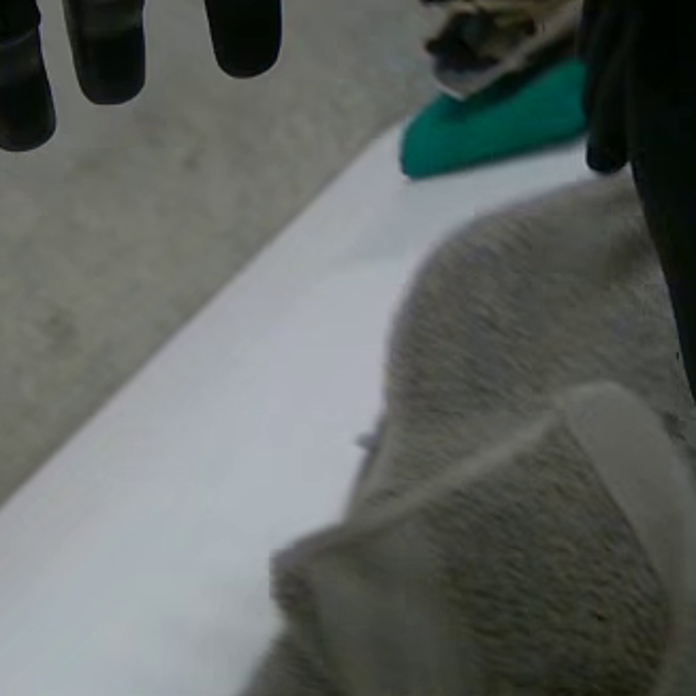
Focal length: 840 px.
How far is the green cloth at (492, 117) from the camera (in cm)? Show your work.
Actual span ≈ 4.4 cm
Opposite edges: (485, 92), (504, 156)
Apparent span = √((504 - 485)² + (156 - 92)²) = 67 px
Distance = focal length × actual span / apparent span = 840 × 4.4 / 67 = 55.2 cm
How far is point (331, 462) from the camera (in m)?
0.372
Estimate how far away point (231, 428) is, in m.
0.479
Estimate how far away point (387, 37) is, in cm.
91.6
